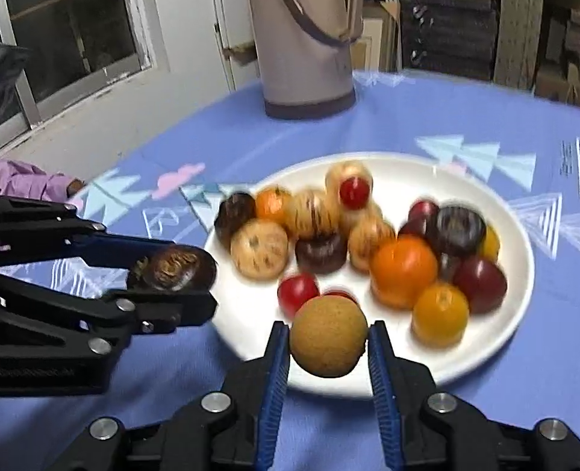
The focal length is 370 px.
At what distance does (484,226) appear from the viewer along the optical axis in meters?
0.229

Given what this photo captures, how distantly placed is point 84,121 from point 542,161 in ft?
4.586

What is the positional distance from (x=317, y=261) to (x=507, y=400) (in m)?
0.171

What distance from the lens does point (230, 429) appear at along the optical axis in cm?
7.5

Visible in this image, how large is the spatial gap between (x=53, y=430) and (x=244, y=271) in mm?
208

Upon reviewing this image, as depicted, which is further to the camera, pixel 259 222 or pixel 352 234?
pixel 259 222

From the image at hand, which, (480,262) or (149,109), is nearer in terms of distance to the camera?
(480,262)

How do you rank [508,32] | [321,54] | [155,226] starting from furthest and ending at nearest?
[508,32], [321,54], [155,226]

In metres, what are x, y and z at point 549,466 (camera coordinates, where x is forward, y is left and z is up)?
(0.049, -0.050, -0.046)

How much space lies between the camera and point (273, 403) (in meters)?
0.090

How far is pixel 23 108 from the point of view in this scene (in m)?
1.026

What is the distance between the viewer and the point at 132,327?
0.129 metres

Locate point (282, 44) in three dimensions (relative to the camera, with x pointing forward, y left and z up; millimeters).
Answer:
(500, 17, 285)

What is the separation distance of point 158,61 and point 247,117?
106.0 centimetres

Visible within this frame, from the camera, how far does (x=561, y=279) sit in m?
0.244

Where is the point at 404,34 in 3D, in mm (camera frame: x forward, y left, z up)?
(1297, -447, 824)

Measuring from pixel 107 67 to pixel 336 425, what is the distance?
5.037ft

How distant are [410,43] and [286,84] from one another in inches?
41.83

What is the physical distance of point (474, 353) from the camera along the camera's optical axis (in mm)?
185

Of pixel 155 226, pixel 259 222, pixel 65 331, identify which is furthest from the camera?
pixel 155 226

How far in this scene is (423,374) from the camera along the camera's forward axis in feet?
0.294

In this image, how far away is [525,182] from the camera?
1.157ft

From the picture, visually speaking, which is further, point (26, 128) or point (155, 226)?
point (26, 128)
